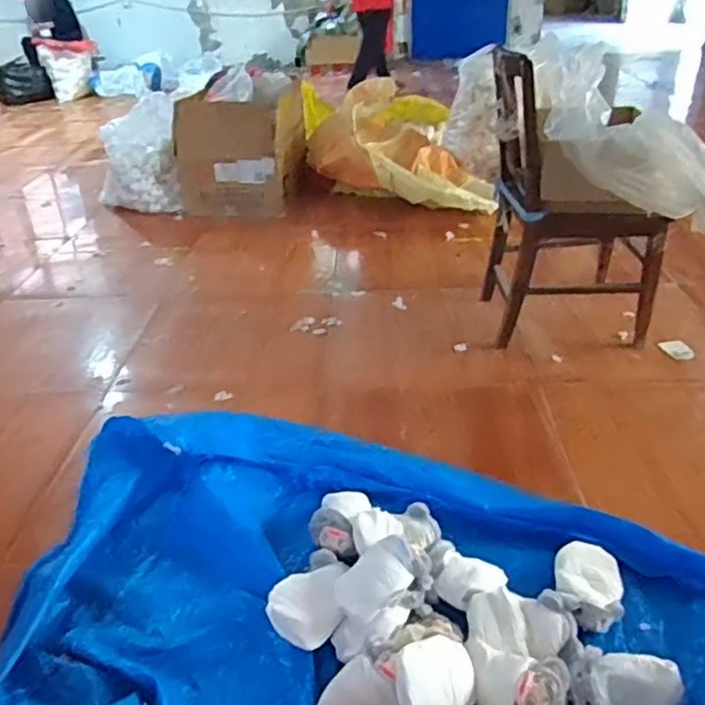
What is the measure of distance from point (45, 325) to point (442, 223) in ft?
4.858

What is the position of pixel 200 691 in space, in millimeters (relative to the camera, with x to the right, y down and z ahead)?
(-241, 539, 1042)

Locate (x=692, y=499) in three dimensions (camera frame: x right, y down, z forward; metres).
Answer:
(0.719, 0.310, 1.381)

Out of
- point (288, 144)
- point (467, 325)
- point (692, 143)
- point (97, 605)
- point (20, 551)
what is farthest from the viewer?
point (288, 144)

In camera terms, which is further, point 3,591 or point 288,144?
point 288,144

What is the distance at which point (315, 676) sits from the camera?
1.060 meters

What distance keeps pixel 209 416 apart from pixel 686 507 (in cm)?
105.2

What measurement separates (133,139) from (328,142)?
81.7 centimetres

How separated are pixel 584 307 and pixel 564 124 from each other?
632mm

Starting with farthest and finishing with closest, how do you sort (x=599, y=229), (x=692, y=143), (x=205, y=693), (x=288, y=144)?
(x=288, y=144)
(x=599, y=229)
(x=692, y=143)
(x=205, y=693)

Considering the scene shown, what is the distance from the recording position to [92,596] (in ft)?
3.841

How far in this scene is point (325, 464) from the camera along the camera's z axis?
1.423 m

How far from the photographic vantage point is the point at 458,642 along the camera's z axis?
97.5 centimetres

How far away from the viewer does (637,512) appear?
143.0 centimetres

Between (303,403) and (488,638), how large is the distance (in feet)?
2.578

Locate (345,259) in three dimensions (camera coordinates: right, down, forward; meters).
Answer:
(-0.027, -0.342, 2.385)

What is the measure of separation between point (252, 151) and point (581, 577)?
6.773 ft

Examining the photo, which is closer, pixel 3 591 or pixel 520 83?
pixel 3 591

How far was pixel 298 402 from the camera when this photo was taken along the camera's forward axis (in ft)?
5.513

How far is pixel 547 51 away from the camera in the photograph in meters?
2.402

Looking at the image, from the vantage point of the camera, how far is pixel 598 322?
80.52 inches

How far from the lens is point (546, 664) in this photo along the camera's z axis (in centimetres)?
96.5

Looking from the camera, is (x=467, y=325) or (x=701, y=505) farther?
(x=467, y=325)
